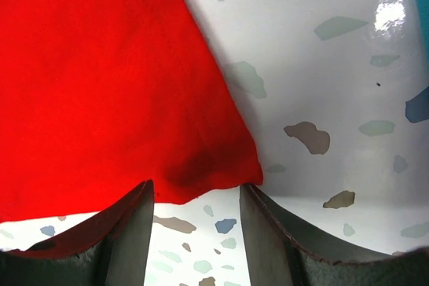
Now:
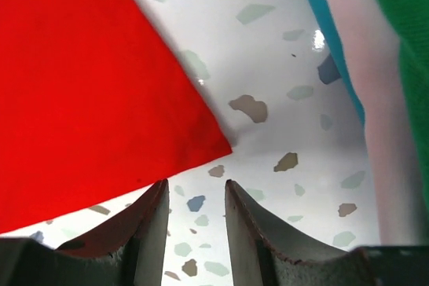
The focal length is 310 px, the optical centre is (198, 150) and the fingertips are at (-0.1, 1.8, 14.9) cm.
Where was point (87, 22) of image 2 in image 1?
[121, 16]
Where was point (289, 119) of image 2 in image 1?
[354, 156]
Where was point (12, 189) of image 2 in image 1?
[14, 185]
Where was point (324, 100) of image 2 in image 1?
[405, 141]
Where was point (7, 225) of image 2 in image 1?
[8, 218]
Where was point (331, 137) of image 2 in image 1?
[403, 182]
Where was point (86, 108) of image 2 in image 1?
[106, 112]
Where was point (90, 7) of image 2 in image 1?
out of view
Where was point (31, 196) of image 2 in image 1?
[34, 194]
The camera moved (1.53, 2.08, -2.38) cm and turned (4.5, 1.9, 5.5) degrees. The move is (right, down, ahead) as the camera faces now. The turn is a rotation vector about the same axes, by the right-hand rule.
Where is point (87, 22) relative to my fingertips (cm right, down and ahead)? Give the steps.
Match in image 1: (121, 16)
Lens distortion: small
With the camera's turn undone = (121, 16) rotated by (-4.5, -1.9, -5.5) degrees = (101, 51)
Parallax in y = 51 − 22 = 29 px
Pixels from centre = 51 − 150 = -99 px
Depth = (focal length × move down − pixels from centre × move ahead) ÷ parallax = (310 × 2.08 − (-99) × (-2.38)) ÷ 29 = (644.8 − 235.62) ÷ 29 = 409.18 ÷ 29 = 14.1 cm
Right of the camera = (x − centre x) × depth ÷ focal length = (87 − 198) × 14.1 ÷ 310 = -5.0 cm
Down from the camera = (y − centre y) × depth ÷ focal length = (22 − 150) × 14.1 ÷ 310 = -5.8 cm
From the fingertips = (right, down, depth) − fingertips = (-5.0, -5.8, 14.1) − (-0.1, 1.8, 14.9) = (-4.9, -7.6, -0.8) cm
Would the fingertips close on that exact spot? no
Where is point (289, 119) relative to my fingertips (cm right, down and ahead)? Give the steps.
Match in image 1: (354, 156)
Lens distortion: small
With the camera's turn undone = (354, 156) rotated by (-4.5, -1.9, -5.5) degrees = (343, 166)
Parallax in x = 343 − 289 = 54 px
Pixels from centre = 343 − 198 = 145 px
Depth = (focal length × move right − pixels from centre × move ahead) ÷ parallax = (310 × 1.53 − 145 × (-2.38)) ÷ 54 = (474.3 − (-345.1)) ÷ 54 = 819.4 ÷ 54 = 15.2 cm
Right of the camera = (x − centre x) × depth ÷ focal length = (289 − 198) × 15.2 ÷ 310 = 4.5 cm
Down from the camera = (y − centre y) × depth ÷ focal length = (119 − 150) × 15.2 ÷ 310 = -1.5 cm
From the fingertips = (right, down, depth) − fingertips = (4.5, -1.5, 15.2) − (-0.1, 1.8, 14.9) = (4.6, -3.3, 0.3) cm
Would the fingertips close on that exact spot? no
